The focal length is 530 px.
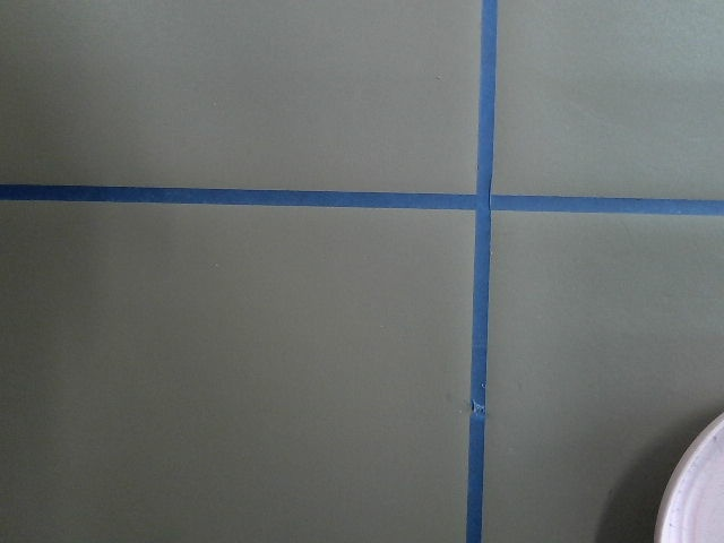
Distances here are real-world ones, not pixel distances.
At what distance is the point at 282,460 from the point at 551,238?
22.7cm

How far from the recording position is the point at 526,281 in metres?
0.340

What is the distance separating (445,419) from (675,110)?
248mm

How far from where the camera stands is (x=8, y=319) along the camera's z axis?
1.127ft

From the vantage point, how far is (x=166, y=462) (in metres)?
0.345

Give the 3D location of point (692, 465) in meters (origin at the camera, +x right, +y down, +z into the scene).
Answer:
(0.203, 0.117, 0.322)

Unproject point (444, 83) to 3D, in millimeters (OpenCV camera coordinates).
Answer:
(52, -123, 338)

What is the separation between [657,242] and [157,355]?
33.2 cm

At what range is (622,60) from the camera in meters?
0.337

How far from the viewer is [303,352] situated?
0.342m

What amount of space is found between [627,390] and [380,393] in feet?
0.525

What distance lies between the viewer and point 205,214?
34.1 cm

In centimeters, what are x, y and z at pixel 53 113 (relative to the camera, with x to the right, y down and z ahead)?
(-20.0, -10.4, 34.0)

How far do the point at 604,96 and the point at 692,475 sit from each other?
245mm

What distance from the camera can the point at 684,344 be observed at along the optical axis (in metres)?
0.340

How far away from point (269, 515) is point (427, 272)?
0.190m

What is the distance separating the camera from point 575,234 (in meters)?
0.339

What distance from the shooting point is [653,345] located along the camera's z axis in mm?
340
